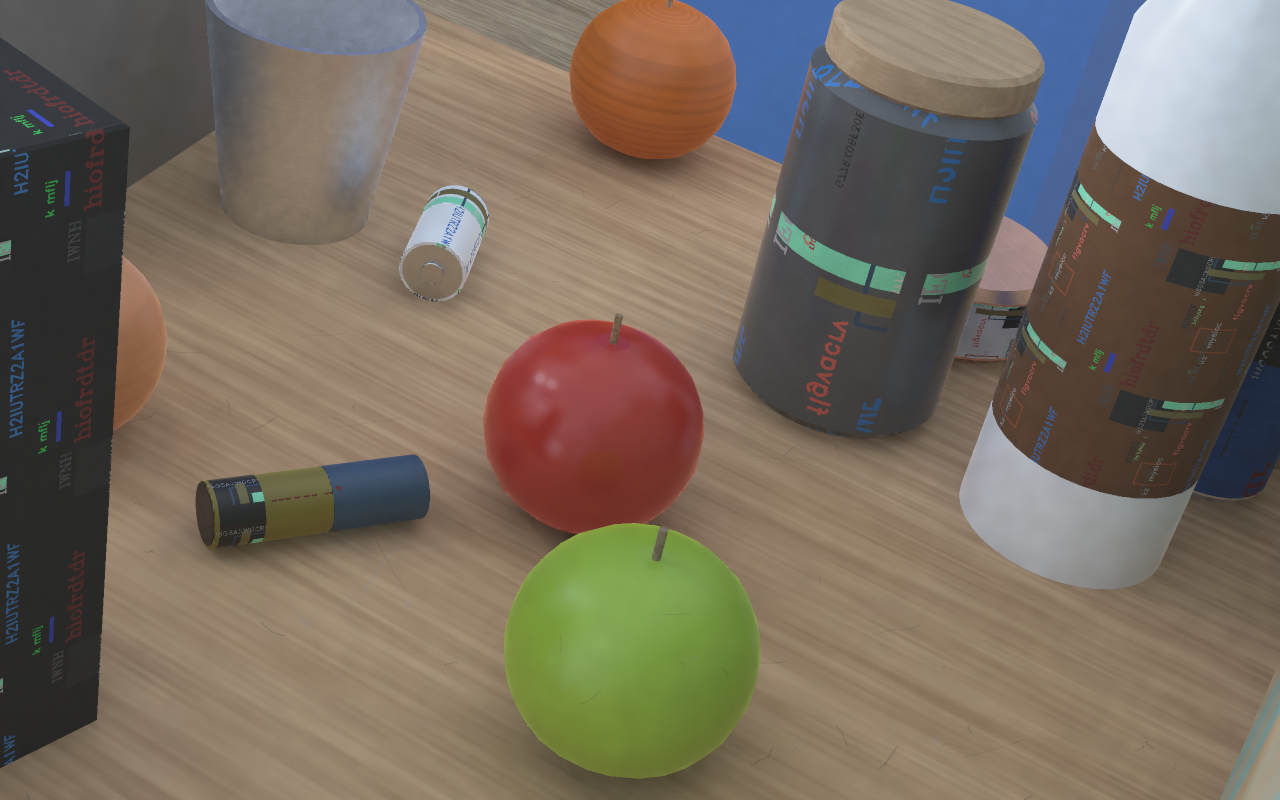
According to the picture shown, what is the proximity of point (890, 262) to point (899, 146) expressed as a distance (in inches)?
1.72

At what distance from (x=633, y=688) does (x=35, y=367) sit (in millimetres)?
171

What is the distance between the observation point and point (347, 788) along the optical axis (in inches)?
19.64

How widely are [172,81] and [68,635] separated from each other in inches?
13.05

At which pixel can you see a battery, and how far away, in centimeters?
(444, 243), 70.1 centimeters

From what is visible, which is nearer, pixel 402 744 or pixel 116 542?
pixel 402 744

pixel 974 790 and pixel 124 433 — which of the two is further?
pixel 124 433

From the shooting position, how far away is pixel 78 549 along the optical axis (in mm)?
460

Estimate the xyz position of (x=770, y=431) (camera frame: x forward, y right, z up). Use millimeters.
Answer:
(686, 48, -12)

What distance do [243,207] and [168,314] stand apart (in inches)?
2.79

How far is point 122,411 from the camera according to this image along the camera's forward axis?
0.58 m

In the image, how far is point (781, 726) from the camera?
0.55m

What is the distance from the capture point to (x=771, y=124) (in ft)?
6.80

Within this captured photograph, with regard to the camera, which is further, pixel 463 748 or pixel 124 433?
pixel 124 433

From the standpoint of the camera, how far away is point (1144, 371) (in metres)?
0.60

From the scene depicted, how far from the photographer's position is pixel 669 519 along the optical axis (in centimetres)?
62.8

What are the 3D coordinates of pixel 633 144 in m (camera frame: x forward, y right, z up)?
(0.829, -0.003, 0.114)

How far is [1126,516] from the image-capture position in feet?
2.06
